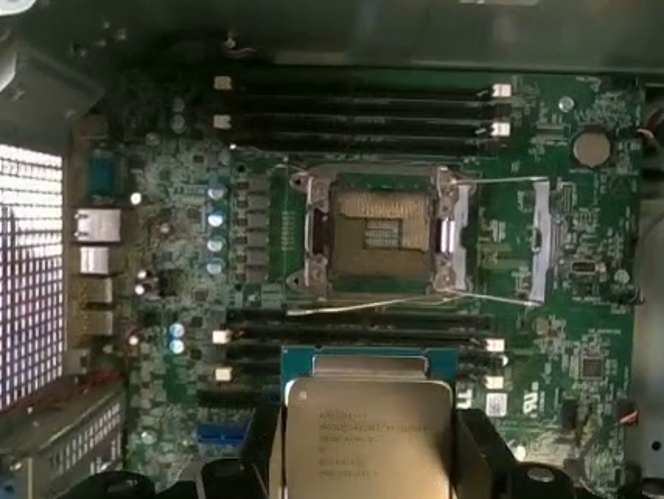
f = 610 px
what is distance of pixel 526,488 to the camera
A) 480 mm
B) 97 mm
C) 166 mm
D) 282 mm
B
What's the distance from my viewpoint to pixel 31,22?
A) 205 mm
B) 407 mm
A
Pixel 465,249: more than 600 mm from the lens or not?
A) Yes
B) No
B
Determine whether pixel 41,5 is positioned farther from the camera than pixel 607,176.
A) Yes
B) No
B
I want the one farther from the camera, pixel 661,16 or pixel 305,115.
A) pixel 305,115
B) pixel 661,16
A
